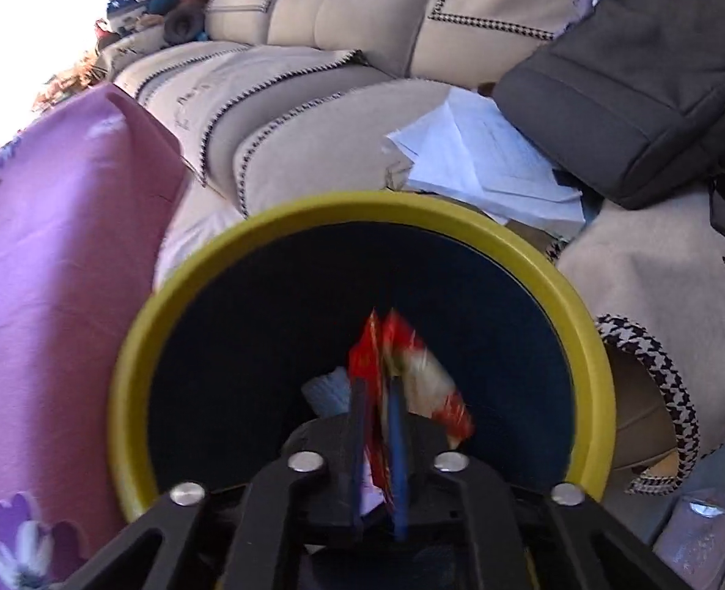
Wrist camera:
(1) From this vantage point, how far off is the red-and-white wrapper at (416, 374)?
Solution: Approximately 141 millimeters
(2) Camera-to-yellow-rimmed bin at (184, 313) range?
Solution: Approximately 190 millimeters
(3) Distance of the grey backpack at (642, 80) relative to the red-and-white wrapper at (416, 374)?
Solution: Approximately 466 millimeters
(4) Report the point-to-point distance between point (607, 244) and point (421, 49).
Solution: Approximately 836 millimeters
(5) How far does the camera sit from point (112, 166)?
Solution: Approximately 220 millimeters
(6) How far away does point (143, 159) sit from the point where this was shot?
Solution: Approximately 282 millimeters
(7) Need depth of the grey backpack at (642, 80) from the camera.
Solution: Approximately 307 millimeters
